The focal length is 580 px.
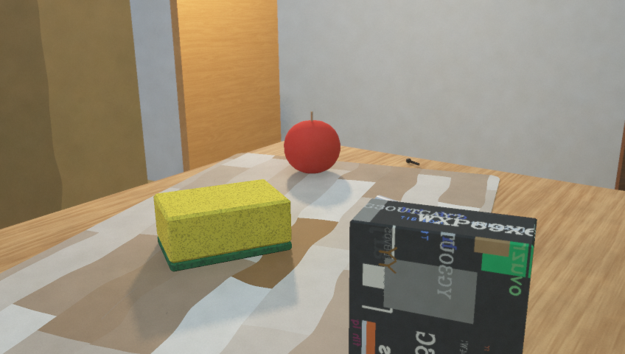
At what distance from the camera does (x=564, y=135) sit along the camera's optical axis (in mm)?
2491

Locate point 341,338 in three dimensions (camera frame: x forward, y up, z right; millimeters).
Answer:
(315, -88, 16)

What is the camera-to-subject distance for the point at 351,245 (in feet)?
0.79

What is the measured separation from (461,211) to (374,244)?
0.137 ft

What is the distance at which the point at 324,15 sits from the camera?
2867 millimetres

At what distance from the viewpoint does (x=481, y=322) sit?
229mm

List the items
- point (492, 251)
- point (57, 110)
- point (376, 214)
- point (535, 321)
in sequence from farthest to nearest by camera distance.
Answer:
1. point (57, 110)
2. point (535, 321)
3. point (376, 214)
4. point (492, 251)

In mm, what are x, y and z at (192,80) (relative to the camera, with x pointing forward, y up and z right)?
(1830, 307, -379)

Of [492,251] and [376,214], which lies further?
[376,214]

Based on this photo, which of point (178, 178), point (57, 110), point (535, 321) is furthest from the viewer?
point (57, 110)

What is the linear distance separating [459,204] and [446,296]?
11.68 inches

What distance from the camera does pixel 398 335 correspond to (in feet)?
0.81

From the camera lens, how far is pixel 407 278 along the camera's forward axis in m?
0.24

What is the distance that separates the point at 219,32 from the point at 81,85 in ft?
3.49

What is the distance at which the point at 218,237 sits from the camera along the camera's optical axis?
40.1cm

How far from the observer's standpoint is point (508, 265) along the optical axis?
218mm

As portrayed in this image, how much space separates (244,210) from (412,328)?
0.19m

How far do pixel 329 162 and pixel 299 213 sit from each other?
110 mm

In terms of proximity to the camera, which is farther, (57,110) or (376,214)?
(57,110)

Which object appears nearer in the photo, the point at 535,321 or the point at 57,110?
the point at 535,321

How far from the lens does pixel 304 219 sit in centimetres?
48.7

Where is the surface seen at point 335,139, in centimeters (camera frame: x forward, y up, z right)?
(59.6, 3.8, 2.4)

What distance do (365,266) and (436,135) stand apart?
2591 millimetres
